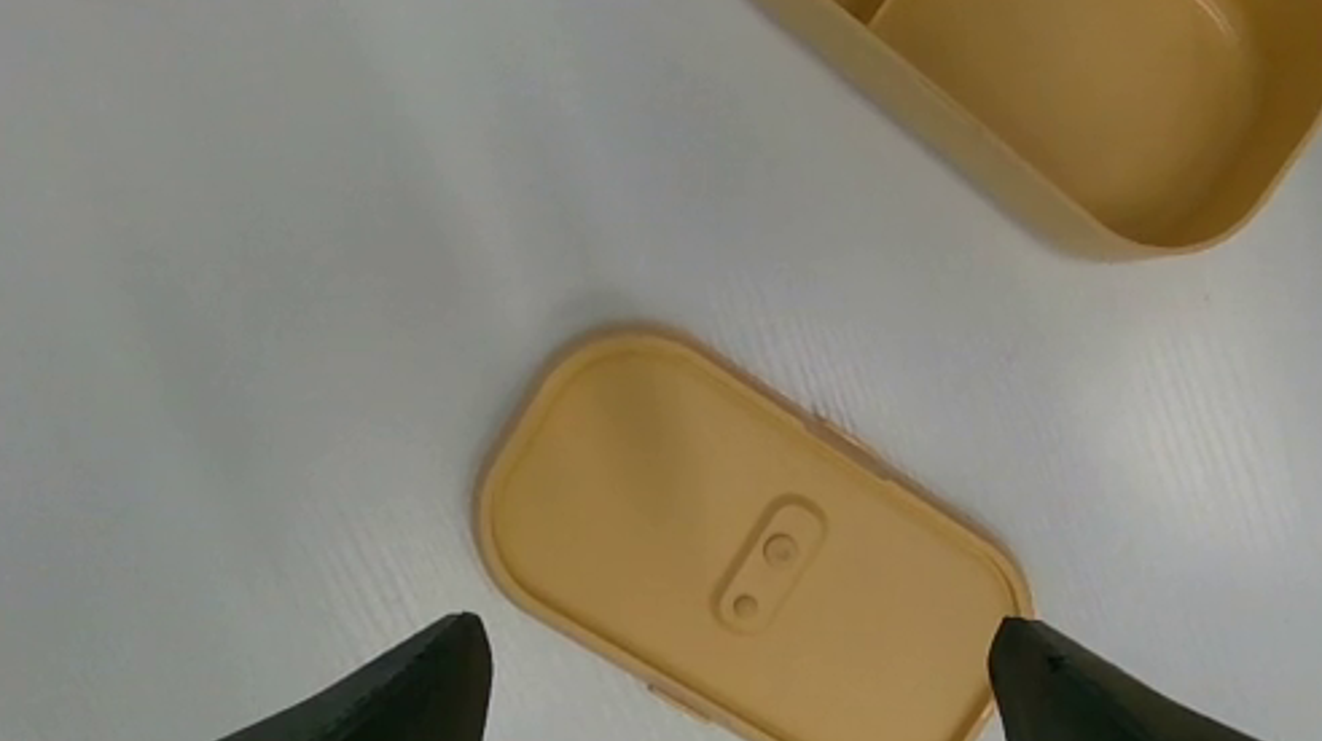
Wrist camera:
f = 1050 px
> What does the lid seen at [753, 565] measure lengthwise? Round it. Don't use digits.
Seven inches
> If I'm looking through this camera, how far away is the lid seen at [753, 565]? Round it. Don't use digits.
Thirteen inches
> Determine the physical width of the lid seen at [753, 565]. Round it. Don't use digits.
Four inches
